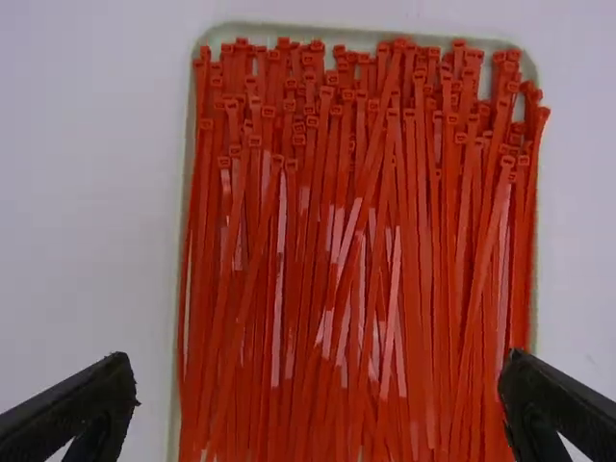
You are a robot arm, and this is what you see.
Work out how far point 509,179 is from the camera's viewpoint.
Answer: Estimated at 10.7 inches.
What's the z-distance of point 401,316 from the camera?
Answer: 10.5 inches, roughly.
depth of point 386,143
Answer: It's 10.6 inches away.
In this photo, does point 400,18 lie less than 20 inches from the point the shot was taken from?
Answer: Yes.
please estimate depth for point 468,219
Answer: It's 10.8 inches away.
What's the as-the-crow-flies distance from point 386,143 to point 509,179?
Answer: Straight line: 3.7 inches.
